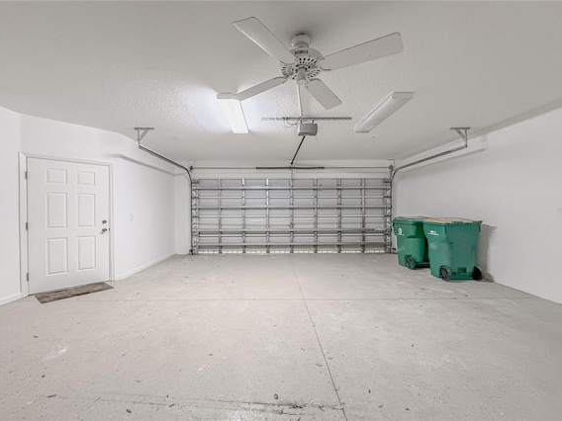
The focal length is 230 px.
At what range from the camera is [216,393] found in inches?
61.9

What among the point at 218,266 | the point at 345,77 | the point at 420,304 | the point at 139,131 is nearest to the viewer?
the point at 345,77

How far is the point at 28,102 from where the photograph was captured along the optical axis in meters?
2.83

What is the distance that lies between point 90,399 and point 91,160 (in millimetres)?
3637

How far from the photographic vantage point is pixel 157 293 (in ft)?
11.3

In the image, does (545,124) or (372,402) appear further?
(545,124)

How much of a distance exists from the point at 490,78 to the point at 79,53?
395cm

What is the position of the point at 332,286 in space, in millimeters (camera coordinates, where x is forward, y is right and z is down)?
(3827, 847, 1241)

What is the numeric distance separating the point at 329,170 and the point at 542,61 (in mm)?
4727

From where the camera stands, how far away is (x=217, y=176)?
6686mm

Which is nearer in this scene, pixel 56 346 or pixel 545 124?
pixel 56 346

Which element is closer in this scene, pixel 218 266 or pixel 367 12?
pixel 367 12

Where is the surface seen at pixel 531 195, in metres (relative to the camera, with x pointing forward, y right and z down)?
(3.48, 3.66, -0.22)

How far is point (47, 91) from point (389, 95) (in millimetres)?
3949

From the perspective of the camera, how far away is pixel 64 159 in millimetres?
3559

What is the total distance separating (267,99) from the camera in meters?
2.85

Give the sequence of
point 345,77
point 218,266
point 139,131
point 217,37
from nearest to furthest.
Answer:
point 217,37, point 345,77, point 139,131, point 218,266

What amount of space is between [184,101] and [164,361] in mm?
2794

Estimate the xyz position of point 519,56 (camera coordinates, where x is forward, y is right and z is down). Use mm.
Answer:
(2109, 2119, -1366)

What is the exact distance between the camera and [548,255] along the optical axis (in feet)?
10.7

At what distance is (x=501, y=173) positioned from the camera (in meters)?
3.92

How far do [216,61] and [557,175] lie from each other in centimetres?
450

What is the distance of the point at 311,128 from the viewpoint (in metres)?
3.41
